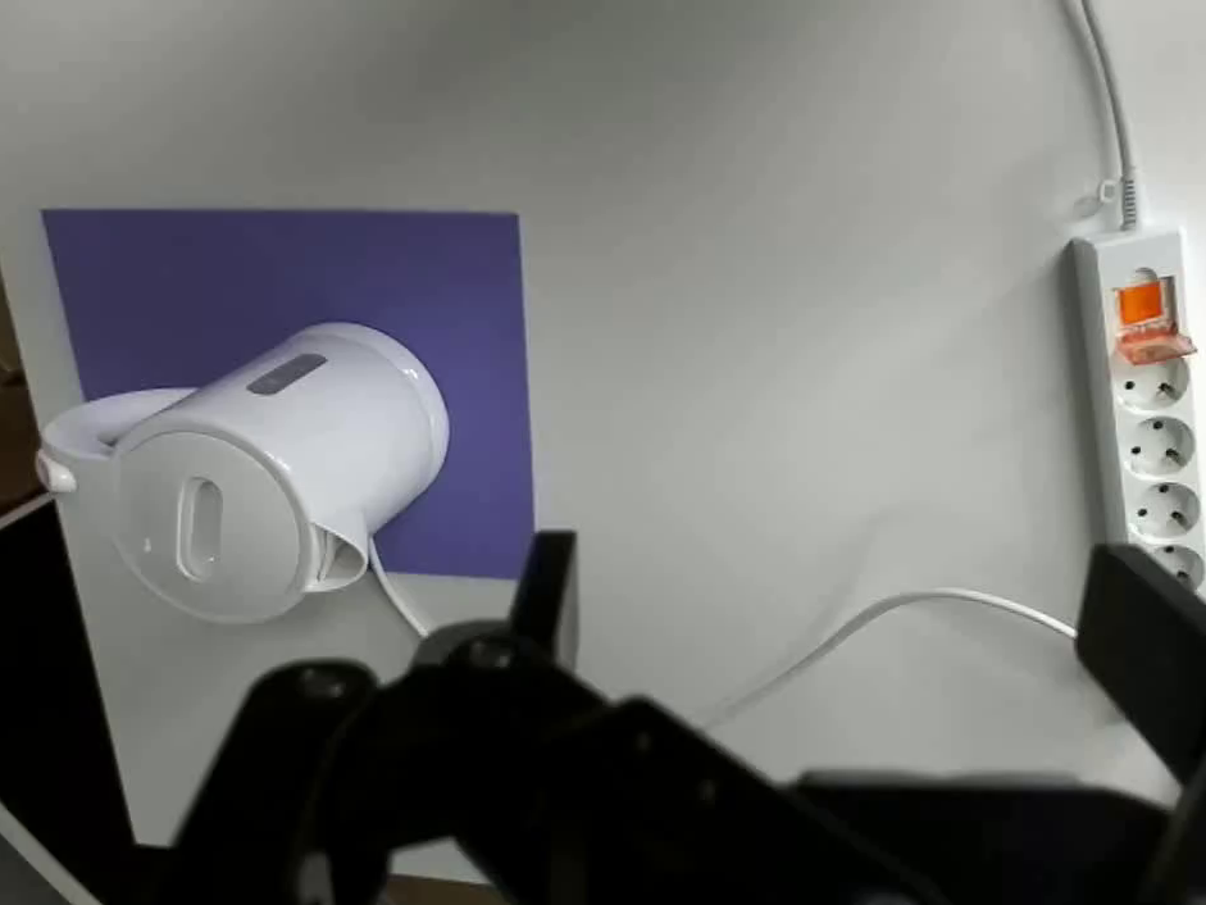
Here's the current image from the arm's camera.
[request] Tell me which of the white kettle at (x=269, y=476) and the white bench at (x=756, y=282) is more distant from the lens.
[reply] The white bench.
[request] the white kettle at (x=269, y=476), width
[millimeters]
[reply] About 136 mm.
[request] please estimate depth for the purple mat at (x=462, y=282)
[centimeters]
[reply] About 61.4 cm.
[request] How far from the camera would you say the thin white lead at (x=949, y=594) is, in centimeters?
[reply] About 65.2 cm.
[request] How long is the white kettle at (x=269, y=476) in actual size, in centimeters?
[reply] About 21.2 cm.
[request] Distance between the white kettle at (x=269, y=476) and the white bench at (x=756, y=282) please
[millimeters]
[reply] About 308 mm.
